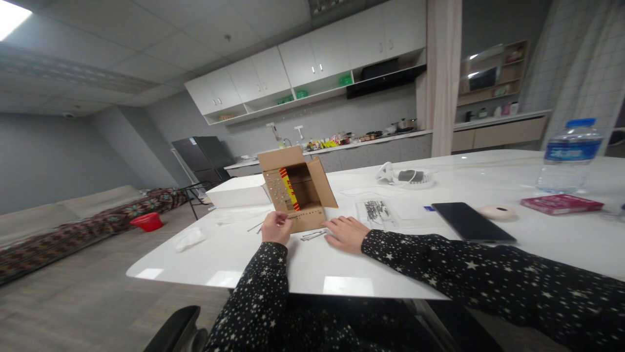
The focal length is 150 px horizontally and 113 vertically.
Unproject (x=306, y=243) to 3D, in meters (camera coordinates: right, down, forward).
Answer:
(-0.016, 0.229, 0.406)

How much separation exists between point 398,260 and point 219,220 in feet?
2.283

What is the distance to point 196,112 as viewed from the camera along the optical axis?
262.1 centimetres

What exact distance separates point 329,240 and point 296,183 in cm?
35.3

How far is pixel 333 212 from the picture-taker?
0.527 m

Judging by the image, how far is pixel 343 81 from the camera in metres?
2.135

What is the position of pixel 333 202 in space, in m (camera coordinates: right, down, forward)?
(0.059, 0.089, 0.432)

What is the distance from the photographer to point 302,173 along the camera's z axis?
2.067 ft

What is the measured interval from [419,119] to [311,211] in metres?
2.725

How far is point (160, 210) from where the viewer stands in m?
3.864

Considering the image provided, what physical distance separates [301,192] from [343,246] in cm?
36.2

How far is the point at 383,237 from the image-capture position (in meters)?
0.315

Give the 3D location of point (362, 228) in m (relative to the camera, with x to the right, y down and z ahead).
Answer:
(0.120, 0.157, 0.363)

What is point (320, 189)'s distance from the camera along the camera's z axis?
46.1cm

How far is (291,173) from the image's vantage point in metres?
0.677

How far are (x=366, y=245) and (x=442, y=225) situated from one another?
8.53 inches

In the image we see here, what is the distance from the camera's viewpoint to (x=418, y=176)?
0.571m

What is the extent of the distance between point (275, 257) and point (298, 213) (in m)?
0.190
